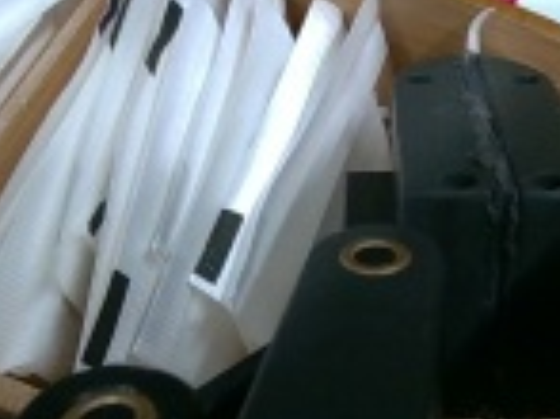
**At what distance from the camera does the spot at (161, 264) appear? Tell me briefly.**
The z-distance from the camera to the spot at (161, 264) is 9.5 centimetres.

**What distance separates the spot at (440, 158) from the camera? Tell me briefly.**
The spot at (440, 158) appears at a camera distance of 8.6 centimetres.

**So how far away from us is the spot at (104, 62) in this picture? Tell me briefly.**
Measured from the camera, the spot at (104, 62) is 10.0 centimetres away.

